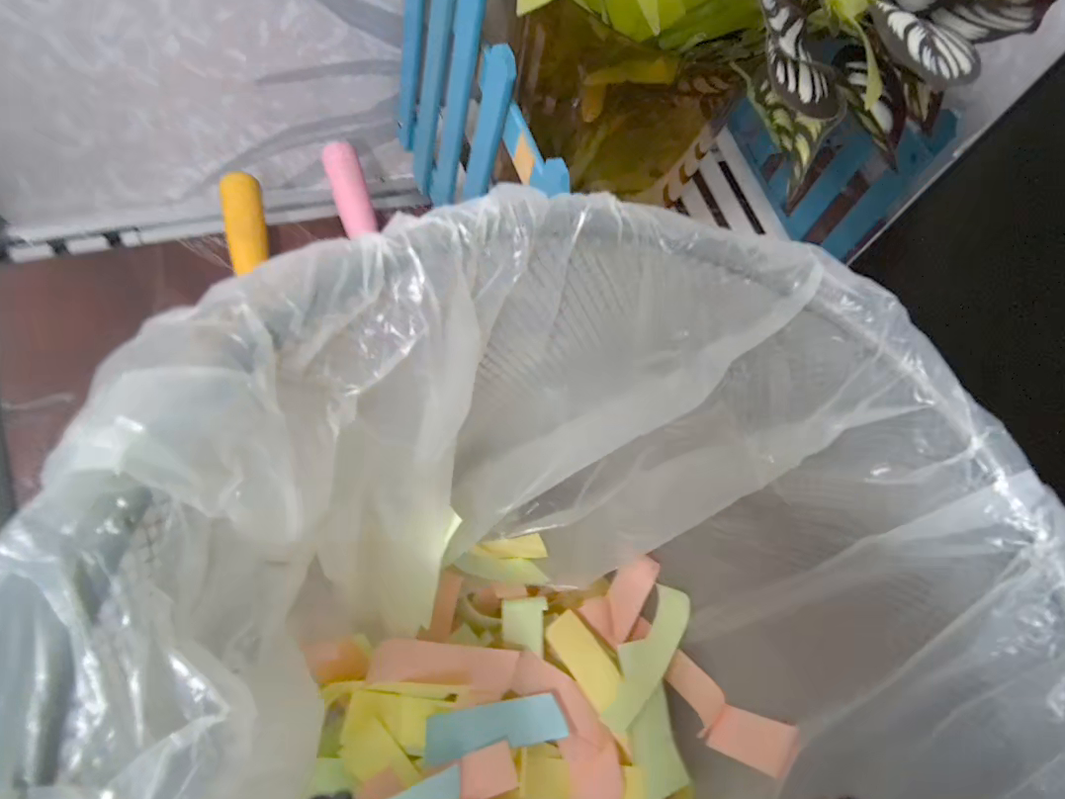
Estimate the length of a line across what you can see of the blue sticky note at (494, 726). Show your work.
Physical size ~ 6.2 cm
Edges: (425, 741), (563, 713)
Apparent size = sqrt((563 - 425)**2 + (741 - 713)**2) = 141 px
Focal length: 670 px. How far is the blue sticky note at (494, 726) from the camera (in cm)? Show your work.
Distance = focal length * physical size / apparent size = 670 * 6.2 / 141 = 29.5 cm
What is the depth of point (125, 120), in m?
0.421
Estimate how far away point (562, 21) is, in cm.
36.2
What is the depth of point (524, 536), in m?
0.302
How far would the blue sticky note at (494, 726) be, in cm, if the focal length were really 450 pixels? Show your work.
Distance = focal length * physical size / apparent size = 450 * 6.2 / 141 = 19.8 cm
